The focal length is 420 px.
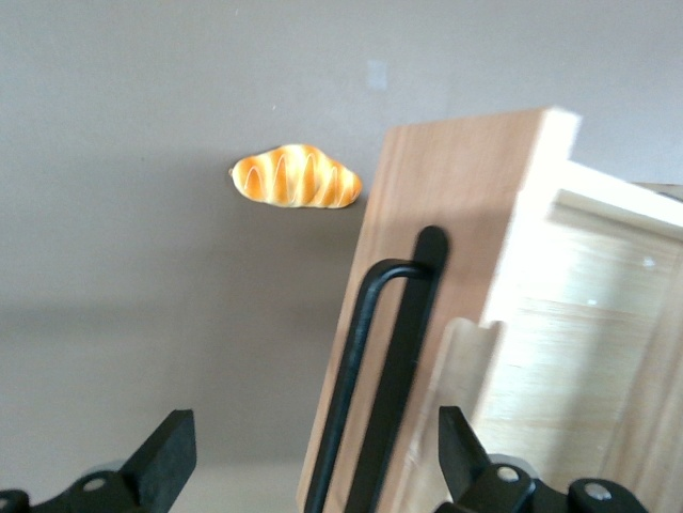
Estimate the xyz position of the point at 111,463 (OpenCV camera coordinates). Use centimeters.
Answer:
(-25.1, 21.6, 44.3)

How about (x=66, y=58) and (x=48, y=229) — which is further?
(x=48, y=229)

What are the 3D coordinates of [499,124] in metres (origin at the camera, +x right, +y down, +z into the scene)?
(0.067, -0.060, 0.178)

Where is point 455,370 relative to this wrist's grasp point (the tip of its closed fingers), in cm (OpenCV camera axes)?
(6.3, -0.3, 2.8)

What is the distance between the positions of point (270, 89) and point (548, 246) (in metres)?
0.295

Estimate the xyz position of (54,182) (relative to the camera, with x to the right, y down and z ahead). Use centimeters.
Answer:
(-25.8, -7.2, 36.7)

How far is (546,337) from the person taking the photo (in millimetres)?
333

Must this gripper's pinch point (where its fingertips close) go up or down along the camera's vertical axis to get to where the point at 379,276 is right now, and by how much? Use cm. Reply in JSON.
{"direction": "up", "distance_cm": 4.6}

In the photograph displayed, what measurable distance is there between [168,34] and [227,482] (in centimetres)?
48.8

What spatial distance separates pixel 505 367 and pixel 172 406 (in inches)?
13.71

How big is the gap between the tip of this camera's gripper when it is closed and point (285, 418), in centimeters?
37.2

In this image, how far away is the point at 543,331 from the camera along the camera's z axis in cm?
33.0

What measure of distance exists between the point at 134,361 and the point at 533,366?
1.255 ft

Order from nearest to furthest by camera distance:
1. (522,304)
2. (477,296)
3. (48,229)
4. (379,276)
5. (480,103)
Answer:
(477,296) < (379,276) < (522,304) < (48,229) < (480,103)

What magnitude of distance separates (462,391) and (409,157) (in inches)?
5.16

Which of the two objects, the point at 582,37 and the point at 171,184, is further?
the point at 582,37

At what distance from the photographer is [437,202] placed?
211 millimetres

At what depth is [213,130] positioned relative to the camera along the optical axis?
1.317 ft

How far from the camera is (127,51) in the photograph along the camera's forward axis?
0.363 metres

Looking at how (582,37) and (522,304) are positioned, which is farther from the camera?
(582,37)

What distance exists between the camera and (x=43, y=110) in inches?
13.86

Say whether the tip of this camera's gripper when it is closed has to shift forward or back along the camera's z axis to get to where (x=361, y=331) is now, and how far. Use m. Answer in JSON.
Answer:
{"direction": "forward", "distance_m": 0.042}

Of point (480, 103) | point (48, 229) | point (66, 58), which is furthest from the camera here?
point (480, 103)

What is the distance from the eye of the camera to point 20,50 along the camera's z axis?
33.8 cm

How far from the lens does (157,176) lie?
0.394 metres

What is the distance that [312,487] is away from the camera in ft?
0.740

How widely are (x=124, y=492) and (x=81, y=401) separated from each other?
39.4 cm
